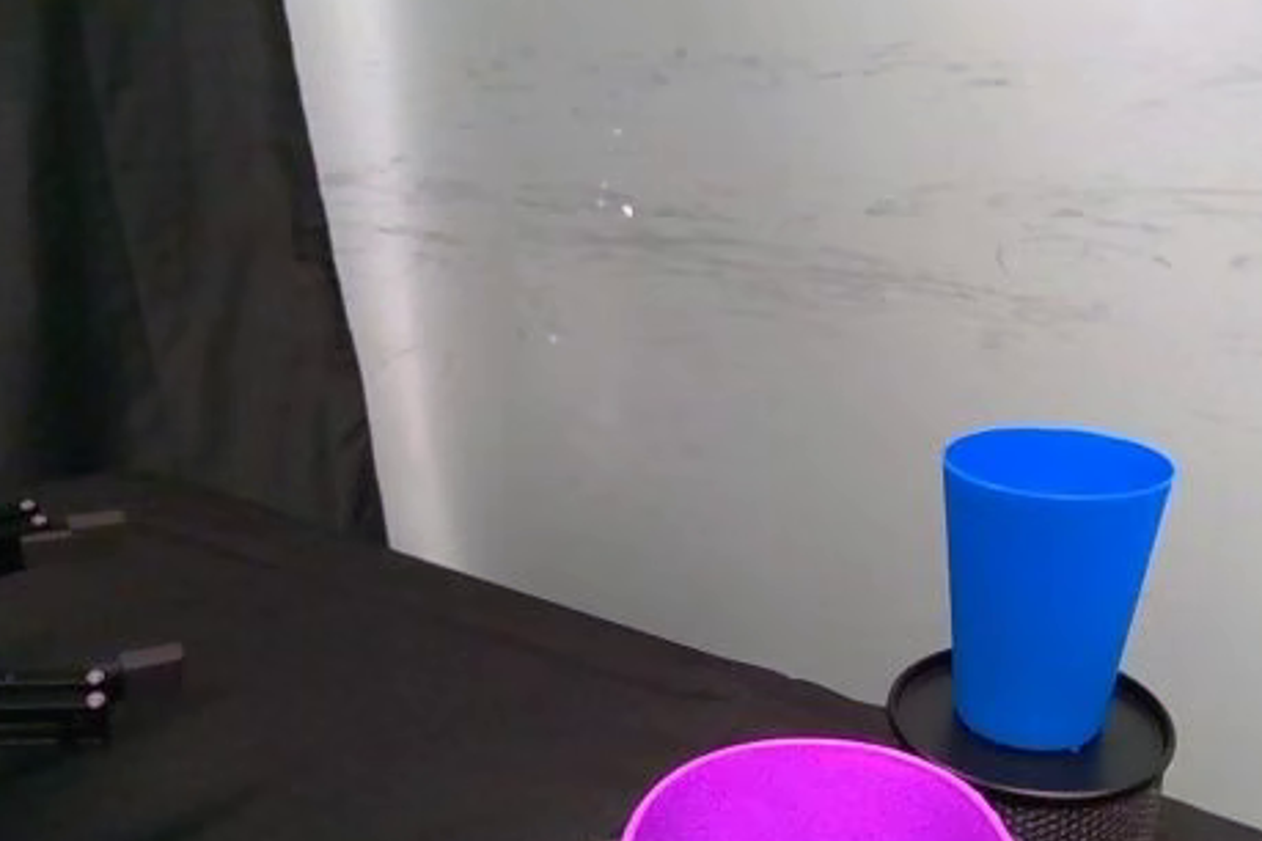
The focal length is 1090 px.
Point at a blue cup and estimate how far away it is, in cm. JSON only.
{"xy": [1051, 509], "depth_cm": 27.6}
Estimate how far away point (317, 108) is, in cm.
95.5
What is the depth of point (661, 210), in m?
0.843
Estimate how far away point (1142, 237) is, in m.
0.662
